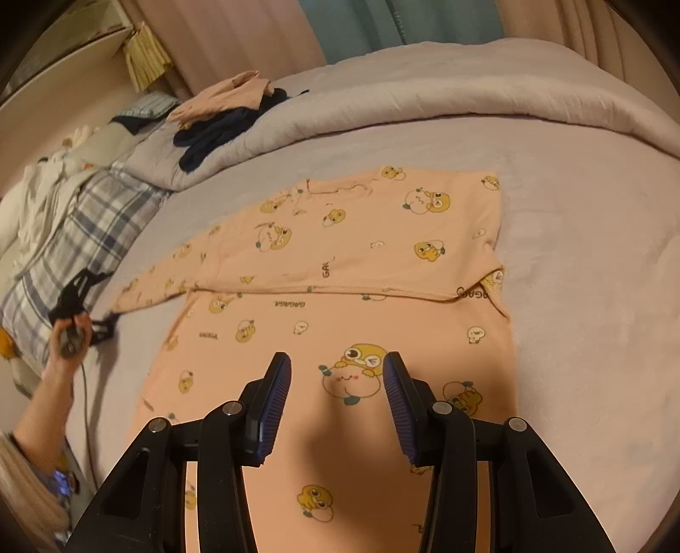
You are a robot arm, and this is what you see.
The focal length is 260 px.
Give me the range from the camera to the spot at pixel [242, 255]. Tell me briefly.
Approximately 282 millimeters.
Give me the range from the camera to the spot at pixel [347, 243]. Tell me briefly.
Approximately 228 millimeters.
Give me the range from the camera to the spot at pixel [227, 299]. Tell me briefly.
Approximately 244 millimeters.
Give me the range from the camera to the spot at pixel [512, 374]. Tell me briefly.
Approximately 116 millimeters.
